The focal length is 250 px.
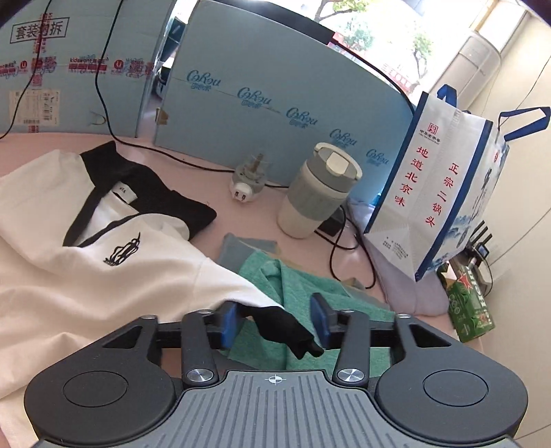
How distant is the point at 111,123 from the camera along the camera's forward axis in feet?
1.18

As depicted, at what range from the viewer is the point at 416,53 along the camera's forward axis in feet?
6.96

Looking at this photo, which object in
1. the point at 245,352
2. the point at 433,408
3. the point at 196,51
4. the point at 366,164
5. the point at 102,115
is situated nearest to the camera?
the point at 433,408

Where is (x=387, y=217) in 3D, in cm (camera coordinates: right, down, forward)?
(20.2, -3.6, 44.0)

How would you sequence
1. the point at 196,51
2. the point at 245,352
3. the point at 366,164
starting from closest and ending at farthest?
the point at 245,352
the point at 196,51
the point at 366,164

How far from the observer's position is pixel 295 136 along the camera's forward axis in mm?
427

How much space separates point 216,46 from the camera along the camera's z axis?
299 mm

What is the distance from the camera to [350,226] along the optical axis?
52.9 centimetres

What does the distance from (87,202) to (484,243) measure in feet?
5.47

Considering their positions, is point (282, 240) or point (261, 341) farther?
point (282, 240)

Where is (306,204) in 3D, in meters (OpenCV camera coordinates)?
(0.044, -0.047, 0.371)

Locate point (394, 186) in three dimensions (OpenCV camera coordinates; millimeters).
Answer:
(208, -90, 415)

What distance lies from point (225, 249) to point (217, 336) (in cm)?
24.0

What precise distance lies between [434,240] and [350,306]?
186 millimetres

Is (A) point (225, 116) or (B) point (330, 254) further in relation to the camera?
(B) point (330, 254)

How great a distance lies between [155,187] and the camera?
0.34m

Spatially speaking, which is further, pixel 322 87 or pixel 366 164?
pixel 366 164

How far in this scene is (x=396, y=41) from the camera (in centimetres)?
210.8

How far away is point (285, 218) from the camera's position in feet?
1.34

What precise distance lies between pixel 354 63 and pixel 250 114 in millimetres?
193

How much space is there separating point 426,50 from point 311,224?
3203 millimetres

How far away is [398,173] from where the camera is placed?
0.40m

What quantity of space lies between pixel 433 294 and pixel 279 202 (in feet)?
1.27
